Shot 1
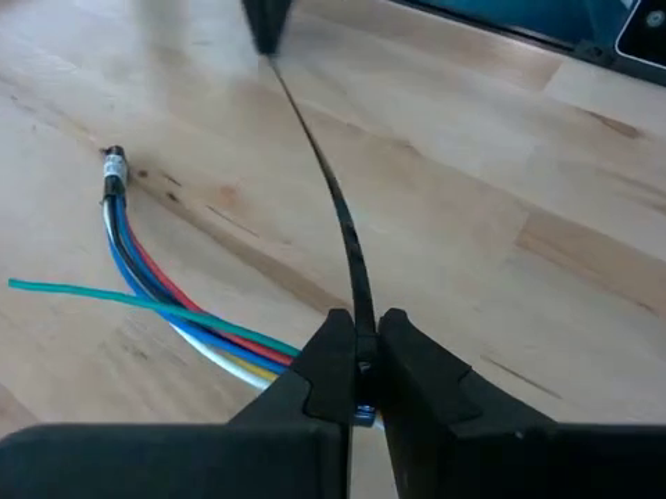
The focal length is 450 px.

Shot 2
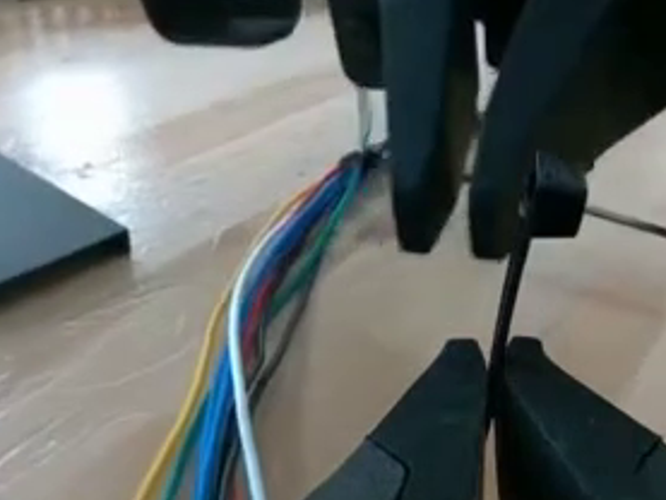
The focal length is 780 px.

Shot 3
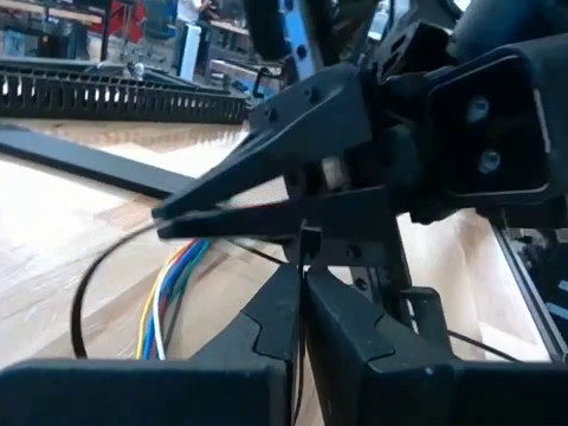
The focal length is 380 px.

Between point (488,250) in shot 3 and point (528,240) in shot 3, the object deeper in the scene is point (528,240) in shot 3.
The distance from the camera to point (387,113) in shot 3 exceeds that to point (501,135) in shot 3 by 2.1cm.
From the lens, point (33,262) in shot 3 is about 21.5cm away.
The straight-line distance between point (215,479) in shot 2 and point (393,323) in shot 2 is 7.5cm.
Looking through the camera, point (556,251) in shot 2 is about 26.7cm away.
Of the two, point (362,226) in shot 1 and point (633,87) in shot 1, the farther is point (633,87) in shot 1.
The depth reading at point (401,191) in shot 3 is 15.8cm.
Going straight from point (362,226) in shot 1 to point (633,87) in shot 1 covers 19.4cm.
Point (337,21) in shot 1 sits 29.8cm from the camera.
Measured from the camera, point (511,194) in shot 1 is 19.9cm away.
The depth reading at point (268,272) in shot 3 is 28.5cm.
